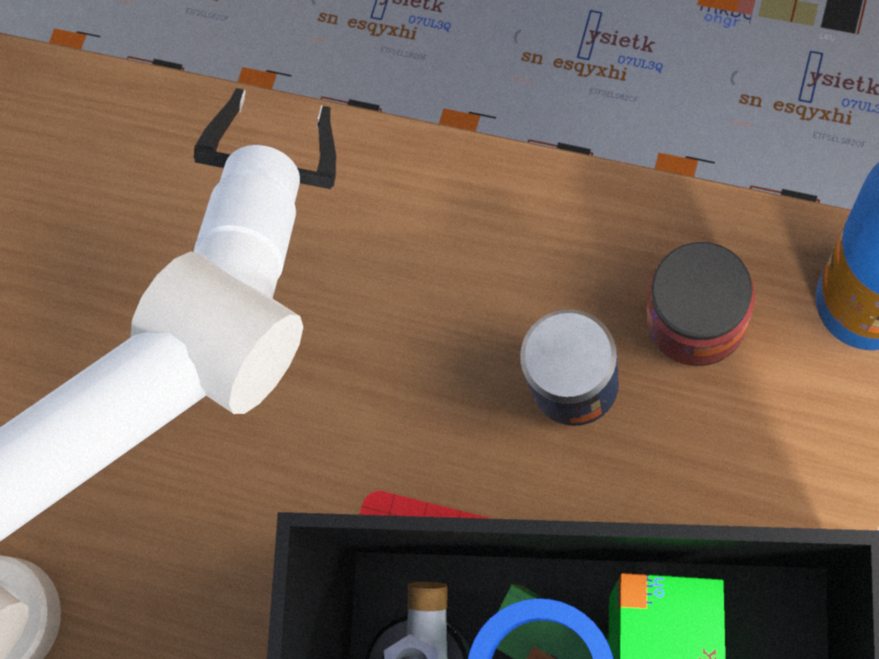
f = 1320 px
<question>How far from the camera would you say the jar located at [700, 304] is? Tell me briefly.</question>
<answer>It's roughly 102.1cm from the lens.</answer>
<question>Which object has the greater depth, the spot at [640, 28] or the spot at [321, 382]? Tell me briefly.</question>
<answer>the spot at [640, 28]</answer>
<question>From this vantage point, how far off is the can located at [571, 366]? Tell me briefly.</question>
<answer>101.0cm.</answer>
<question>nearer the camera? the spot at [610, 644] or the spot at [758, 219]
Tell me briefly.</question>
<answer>I'd say the spot at [610, 644].</answer>
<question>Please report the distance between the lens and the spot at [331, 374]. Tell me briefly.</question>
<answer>Estimated at 115.3cm.</answer>
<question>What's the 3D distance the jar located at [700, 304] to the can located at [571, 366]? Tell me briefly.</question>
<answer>I'd say 11.2cm.</answer>
